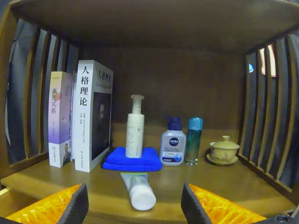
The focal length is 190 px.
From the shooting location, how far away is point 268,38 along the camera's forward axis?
14.31 inches

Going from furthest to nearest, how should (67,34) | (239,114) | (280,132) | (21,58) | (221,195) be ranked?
1. (21,58)
2. (239,114)
3. (67,34)
4. (280,132)
5. (221,195)

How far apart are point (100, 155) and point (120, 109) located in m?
0.182

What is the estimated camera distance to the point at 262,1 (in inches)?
8.59

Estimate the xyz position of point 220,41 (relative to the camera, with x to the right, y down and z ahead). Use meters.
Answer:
(0.191, -0.215, 0.446)

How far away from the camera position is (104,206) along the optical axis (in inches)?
9.69

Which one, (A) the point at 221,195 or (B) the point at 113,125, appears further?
(B) the point at 113,125

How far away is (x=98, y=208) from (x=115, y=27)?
0.427 meters

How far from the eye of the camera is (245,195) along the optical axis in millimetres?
285

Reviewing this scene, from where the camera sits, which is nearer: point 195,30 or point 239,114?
point 195,30

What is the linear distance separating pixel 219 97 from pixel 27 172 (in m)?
0.556

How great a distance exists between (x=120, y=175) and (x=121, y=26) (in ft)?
1.257

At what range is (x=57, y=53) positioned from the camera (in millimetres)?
422

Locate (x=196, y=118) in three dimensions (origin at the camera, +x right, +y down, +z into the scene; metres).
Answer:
(0.116, 0.018, 0.457)

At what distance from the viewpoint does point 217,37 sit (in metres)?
0.421

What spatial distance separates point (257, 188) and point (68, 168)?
0.406m

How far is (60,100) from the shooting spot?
362mm

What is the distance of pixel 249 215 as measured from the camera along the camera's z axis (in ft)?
0.288

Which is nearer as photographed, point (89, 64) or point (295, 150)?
point (89, 64)

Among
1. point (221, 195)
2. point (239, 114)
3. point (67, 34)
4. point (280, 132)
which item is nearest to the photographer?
point (221, 195)

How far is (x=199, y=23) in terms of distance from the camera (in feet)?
1.164

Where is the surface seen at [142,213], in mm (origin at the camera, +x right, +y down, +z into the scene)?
(-8, 169, 236)

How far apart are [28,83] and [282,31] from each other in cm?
56.6
